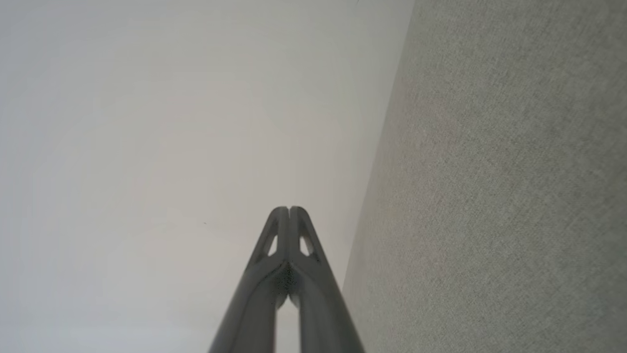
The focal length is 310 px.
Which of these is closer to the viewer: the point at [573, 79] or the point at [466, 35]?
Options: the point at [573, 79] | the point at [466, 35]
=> the point at [573, 79]
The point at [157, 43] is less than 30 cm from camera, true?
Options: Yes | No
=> No
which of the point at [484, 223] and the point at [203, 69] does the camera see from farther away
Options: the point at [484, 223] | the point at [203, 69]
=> the point at [203, 69]
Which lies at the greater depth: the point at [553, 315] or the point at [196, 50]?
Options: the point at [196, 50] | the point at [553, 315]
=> the point at [196, 50]
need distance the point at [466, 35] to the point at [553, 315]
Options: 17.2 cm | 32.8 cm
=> 17.2 cm
